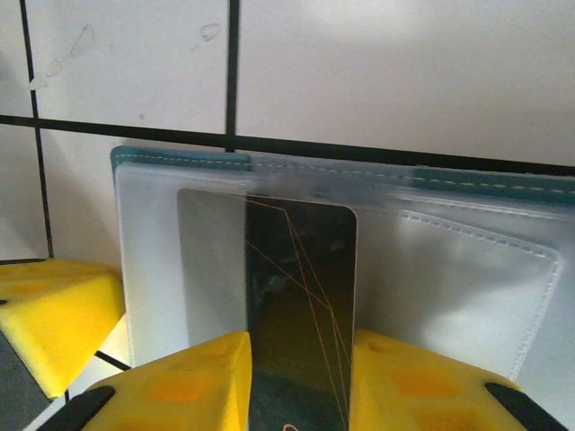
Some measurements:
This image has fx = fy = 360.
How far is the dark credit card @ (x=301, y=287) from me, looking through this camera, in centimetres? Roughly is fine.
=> 8 centimetres.
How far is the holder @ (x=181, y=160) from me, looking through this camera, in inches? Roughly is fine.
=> Roughly 4 inches.
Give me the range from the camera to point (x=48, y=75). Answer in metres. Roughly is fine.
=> Maybe 0.14 metres.
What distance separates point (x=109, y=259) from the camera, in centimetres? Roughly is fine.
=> Point (x=109, y=259) sits about 14 centimetres away.
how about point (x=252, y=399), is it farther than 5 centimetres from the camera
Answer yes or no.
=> Yes
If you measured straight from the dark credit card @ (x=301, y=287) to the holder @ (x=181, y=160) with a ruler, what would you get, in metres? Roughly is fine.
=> Around 0.06 metres, point to point.
